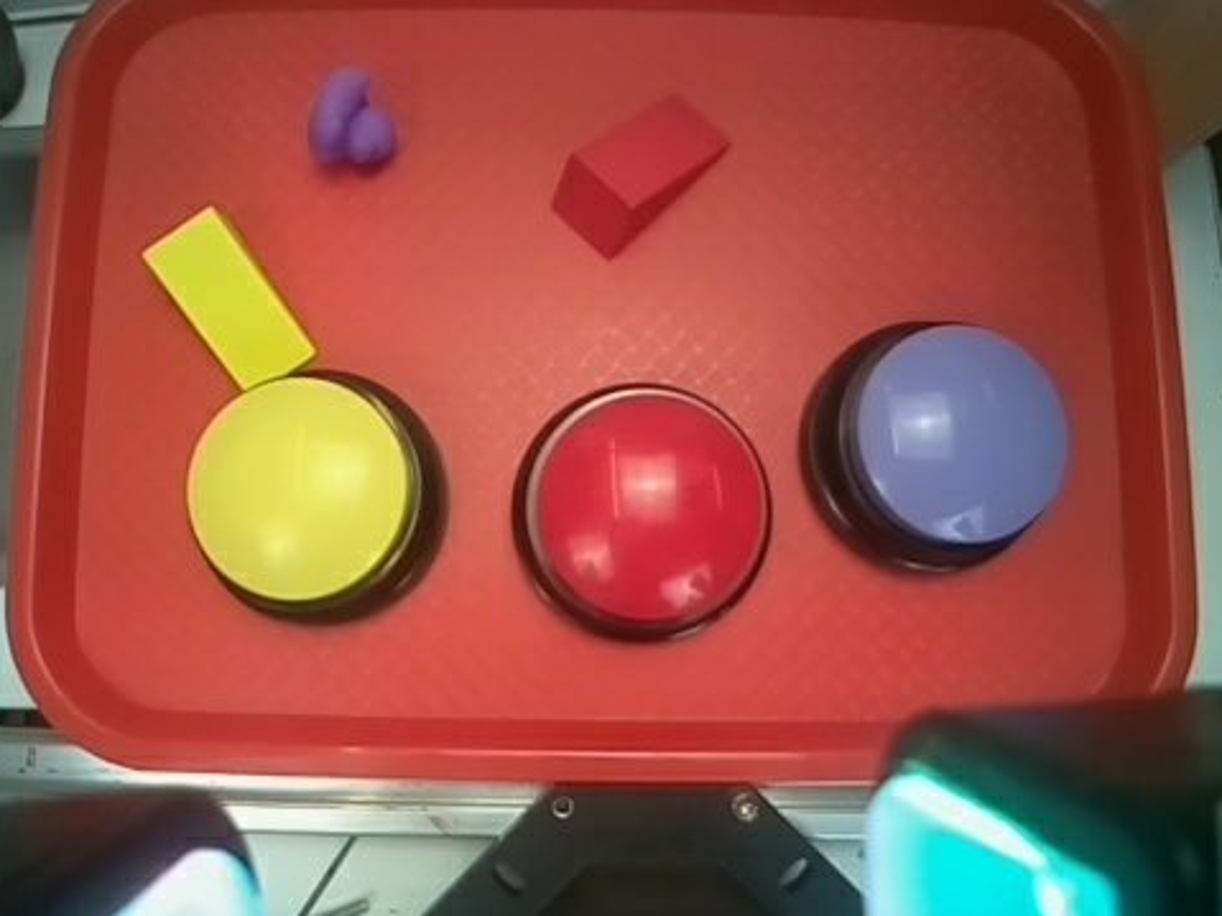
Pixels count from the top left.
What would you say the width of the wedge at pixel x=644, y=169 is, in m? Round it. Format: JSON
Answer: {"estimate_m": 0.03}
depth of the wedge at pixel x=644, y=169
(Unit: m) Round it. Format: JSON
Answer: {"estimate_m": 0.29}
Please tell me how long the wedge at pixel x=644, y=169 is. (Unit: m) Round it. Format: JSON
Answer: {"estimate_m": 0.06}
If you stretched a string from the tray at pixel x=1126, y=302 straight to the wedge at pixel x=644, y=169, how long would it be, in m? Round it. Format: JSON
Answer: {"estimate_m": 0.18}
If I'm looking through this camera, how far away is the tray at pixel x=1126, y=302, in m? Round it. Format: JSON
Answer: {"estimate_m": 0.30}
